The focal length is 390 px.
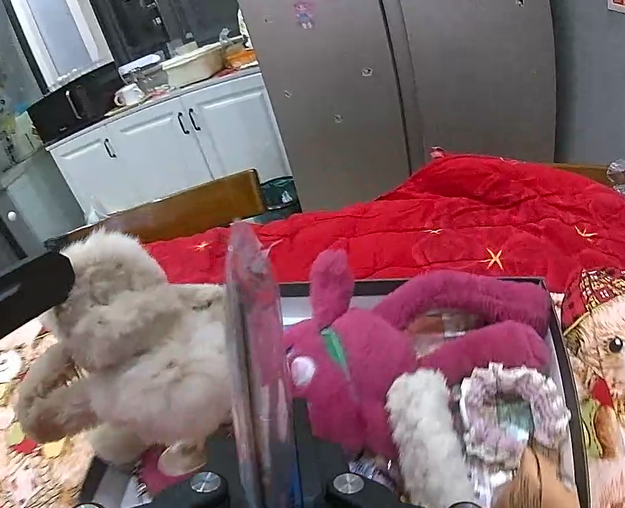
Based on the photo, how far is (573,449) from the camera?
16.5 cm

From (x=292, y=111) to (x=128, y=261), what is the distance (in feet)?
3.583

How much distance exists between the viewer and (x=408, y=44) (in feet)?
3.133

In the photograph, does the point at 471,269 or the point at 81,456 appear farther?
the point at 471,269

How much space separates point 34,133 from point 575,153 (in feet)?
8.171

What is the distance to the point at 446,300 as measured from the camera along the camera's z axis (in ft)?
0.817

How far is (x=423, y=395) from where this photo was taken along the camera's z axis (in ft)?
0.584

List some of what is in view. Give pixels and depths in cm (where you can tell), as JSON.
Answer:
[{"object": "magenta plush bunny", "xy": [376, 347], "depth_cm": 21.5}, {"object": "toy", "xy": [138, 347], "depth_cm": 13.0}, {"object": "black tray", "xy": [567, 373], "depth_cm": 19.5}, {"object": "flat clear-plastic packet", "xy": [257, 373]}]

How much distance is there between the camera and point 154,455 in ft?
0.682

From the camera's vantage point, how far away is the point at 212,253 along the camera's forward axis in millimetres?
433

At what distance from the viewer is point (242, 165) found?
5.641 feet

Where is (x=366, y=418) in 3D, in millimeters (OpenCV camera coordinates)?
(31, 88, 196)

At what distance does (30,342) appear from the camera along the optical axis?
15.30 inches

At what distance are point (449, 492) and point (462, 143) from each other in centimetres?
114.0

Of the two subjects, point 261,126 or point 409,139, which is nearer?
point 409,139

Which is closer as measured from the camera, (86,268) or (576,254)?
(86,268)

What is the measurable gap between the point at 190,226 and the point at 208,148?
1169mm

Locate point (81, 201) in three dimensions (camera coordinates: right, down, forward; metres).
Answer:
(-1.298, -0.339, 1.905)
